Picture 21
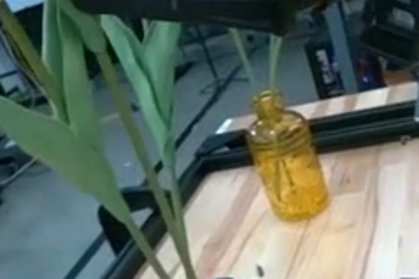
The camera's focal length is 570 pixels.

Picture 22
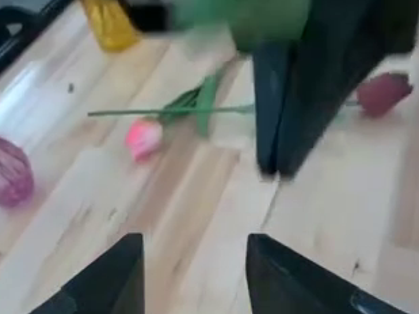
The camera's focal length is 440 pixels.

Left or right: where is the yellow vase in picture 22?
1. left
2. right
1. left
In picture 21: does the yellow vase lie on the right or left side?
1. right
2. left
1. right
